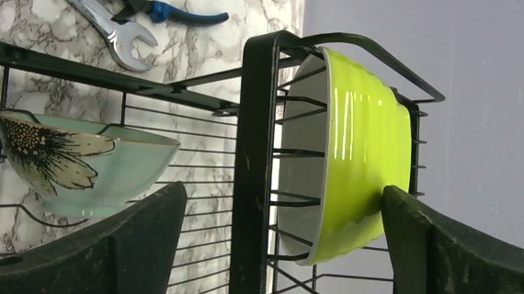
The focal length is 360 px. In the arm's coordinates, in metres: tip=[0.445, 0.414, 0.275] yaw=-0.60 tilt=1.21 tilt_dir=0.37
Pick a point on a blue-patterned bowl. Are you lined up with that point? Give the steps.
Blue-patterned bowl: pixel (86, 167)
Where the gripper would land, going straight down: (282, 194)
Offset right in the picture: about -0.012 m
Offset up in the picture: about 0.010 m
Picture right, in the arm's axes = (cos(yaw), sin(yaw)) = (cos(-0.60), sin(-0.60)) = (0.825, -0.565)
Picture up, in the arm's axes = (-sin(yaw), cos(yaw)) = (0.565, 0.825)
Move = offset right * picture right + offset up * picture up = -0.012 * (0.825, -0.565) + 0.010 * (0.565, 0.825) = (-0.004, 0.015) m
New position = tip + move = (0.445, 0.414) + (-0.004, 0.015) = (0.441, 0.429) m
Distance to move = sqrt((-0.004)^2 + 0.015^2) = 0.016 m
Lined up (within 0.02 m)? 0.016 < 0.02, so yes
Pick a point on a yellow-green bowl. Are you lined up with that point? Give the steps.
Yellow-green bowl: pixel (362, 131)
Where the gripper would land, going straight down: (282, 194)
Offset right in the picture: about 0.014 m
Offset up in the picture: about 0.025 m
Picture right, in the arm's axes = (cos(yaw), sin(yaw)) = (cos(-0.60), sin(-0.60)) = (0.825, -0.565)
Picture up, in the arm's axes = (-sin(yaw), cos(yaw)) = (0.565, 0.825)
Move = offset right * picture right + offset up * picture up = 0.014 * (0.825, -0.565) + 0.025 * (0.565, 0.825) = (0.026, 0.013) m
New position = tip + move = (0.445, 0.414) + (0.026, 0.013) = (0.471, 0.427) m
Distance to move = sqrt(0.026^2 + 0.013^2) = 0.029 m
Lined up (within 0.02 m)? 0.029 >= 0.02, so no
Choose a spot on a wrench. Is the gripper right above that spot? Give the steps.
Wrench: pixel (119, 35)
Where the gripper would land, going straight down: (282, 194)
Offset right in the picture: about 0.067 m, ignoring height (the point only appears left of the landing spot because of the viewpoint)
Offset up in the picture: about 0.133 m
Picture right, in the arm's axes = (cos(yaw), sin(yaw)) = (cos(-0.60), sin(-0.60)) = (0.825, -0.565)
Picture up, in the arm's axes = (-sin(yaw), cos(yaw)) = (0.565, 0.825)
Move = offset right * picture right + offset up * picture up = 0.067 * (0.825, -0.565) + 0.133 * (0.565, 0.825) = (0.130, 0.072) m
New position = tip + move = (0.445, 0.414) + (0.130, 0.072) = (0.575, 0.486) m
Distance to move = sqrt(0.130^2 + 0.072^2) = 0.149 m
Lined up (within 0.02 m)? 0.149 >= 0.02, so no
